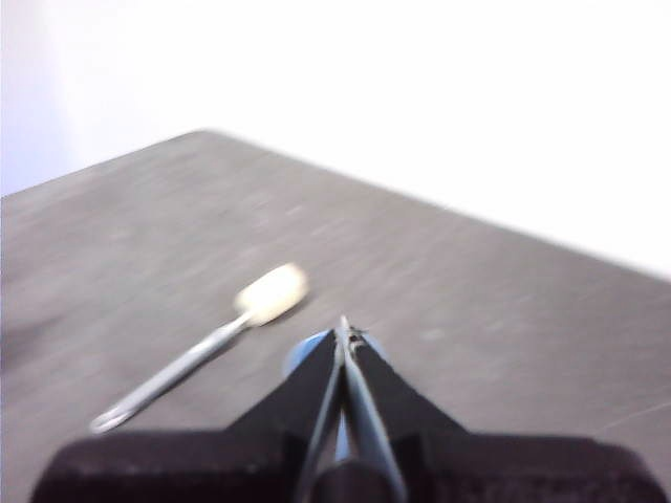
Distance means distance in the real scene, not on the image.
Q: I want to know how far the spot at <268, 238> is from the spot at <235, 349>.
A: 240mm
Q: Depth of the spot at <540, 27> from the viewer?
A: 659mm
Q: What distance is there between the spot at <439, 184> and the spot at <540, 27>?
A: 297mm
